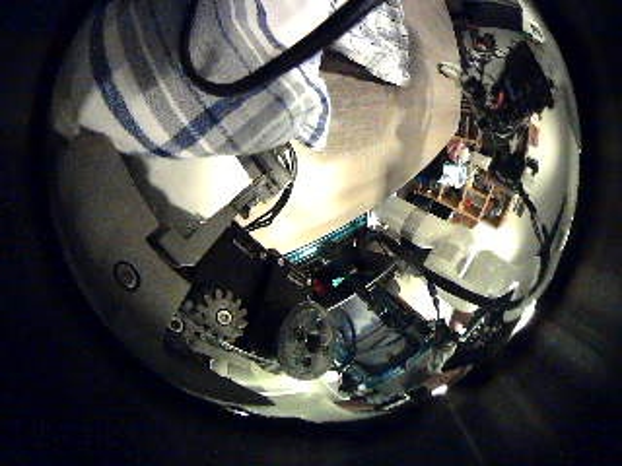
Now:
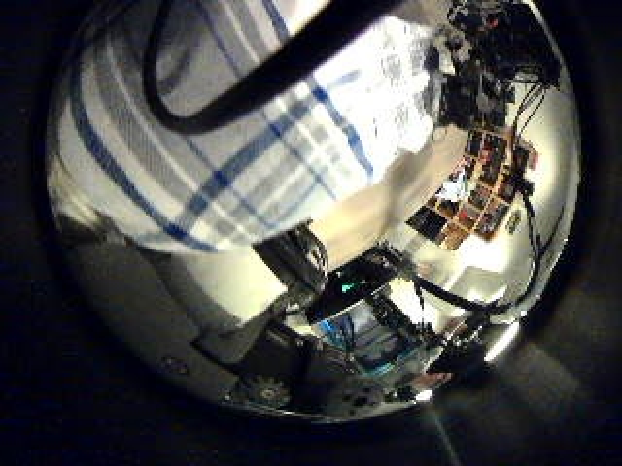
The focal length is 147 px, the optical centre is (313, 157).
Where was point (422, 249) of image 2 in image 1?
[424, 224]
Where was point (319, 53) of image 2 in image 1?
out of view
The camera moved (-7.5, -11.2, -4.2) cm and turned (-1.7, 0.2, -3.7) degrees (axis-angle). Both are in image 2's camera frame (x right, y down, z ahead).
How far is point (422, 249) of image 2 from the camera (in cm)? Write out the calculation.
In image 1: (424, 224)
Lens distortion: too large to triangulate
Estimated depth ≈ 34.6 cm
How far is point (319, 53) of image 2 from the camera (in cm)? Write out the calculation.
In image 1: out of view, so can't triangulate
Estimated depth ≈ 12.3 cm
